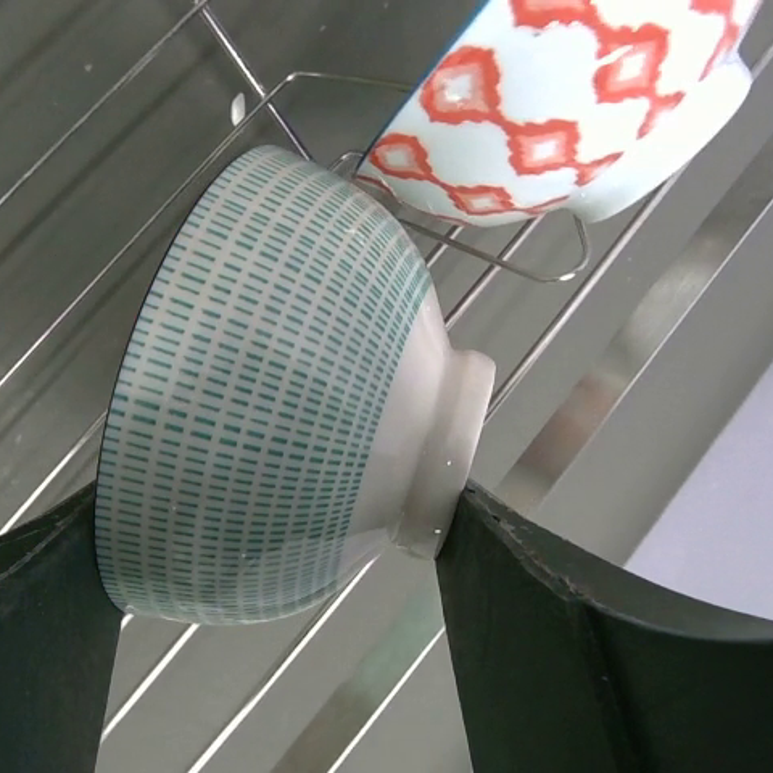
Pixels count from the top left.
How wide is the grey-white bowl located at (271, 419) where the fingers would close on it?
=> It measures about 6.7 cm.
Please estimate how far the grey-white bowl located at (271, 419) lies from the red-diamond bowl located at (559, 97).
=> Somewhere around 8.6 cm.
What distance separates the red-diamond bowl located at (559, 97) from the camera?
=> The red-diamond bowl located at (559, 97) sits about 12.3 cm away.
